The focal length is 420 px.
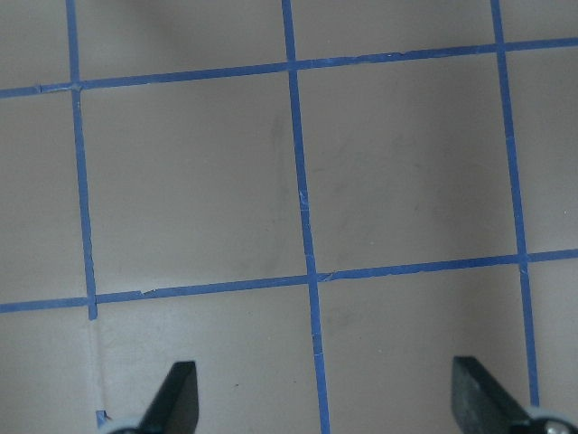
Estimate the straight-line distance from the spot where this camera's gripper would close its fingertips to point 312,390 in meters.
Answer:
0.34

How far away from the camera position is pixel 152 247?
0.47m

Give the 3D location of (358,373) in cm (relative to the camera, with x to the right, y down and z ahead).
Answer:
(7.6, 17.5, 46.8)

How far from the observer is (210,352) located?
1.532 ft

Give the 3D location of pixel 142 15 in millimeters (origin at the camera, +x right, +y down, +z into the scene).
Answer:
(-167, -226, 471)

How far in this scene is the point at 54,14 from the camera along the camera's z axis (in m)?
0.47

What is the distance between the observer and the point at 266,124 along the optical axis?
0.47 m

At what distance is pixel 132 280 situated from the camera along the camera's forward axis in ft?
1.53

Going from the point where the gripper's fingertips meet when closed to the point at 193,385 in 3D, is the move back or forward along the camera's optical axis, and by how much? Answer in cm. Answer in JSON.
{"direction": "back", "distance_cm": 2.0}

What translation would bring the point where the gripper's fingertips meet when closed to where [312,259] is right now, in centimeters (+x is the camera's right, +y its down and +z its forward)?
(1.3, -1.0, 30.9)

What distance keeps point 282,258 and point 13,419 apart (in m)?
0.35

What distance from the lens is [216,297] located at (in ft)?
1.53

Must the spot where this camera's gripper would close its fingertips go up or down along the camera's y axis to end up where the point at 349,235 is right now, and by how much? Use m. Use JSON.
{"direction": "up", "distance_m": 0.037}

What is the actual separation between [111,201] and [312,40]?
28.7 centimetres

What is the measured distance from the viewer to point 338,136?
0.47 m

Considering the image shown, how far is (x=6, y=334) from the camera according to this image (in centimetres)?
46.5

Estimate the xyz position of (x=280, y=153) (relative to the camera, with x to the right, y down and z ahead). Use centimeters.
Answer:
(-1.2, -7.1, 47.0)

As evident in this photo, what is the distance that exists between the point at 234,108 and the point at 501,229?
0.33m

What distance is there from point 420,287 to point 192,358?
265 millimetres

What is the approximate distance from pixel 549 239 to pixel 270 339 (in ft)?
1.09

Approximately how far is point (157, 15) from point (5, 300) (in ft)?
1.18

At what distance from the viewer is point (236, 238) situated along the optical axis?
18.45 inches
